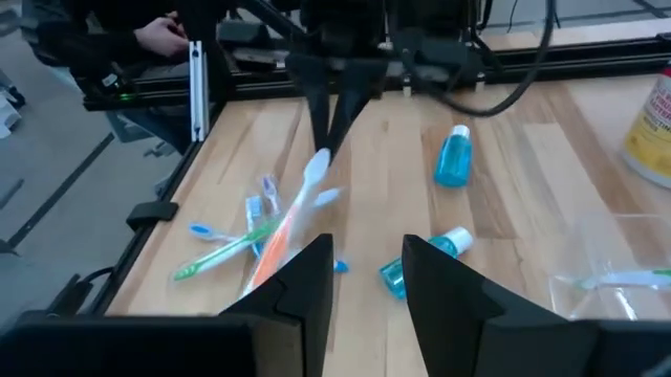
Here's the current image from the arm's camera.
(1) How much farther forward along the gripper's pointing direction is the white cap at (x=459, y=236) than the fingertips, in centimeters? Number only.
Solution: 18.6
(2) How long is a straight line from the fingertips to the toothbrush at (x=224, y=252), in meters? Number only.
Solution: 0.266
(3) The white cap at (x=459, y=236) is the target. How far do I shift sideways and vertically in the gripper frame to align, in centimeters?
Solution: right 10.5; down 9.7
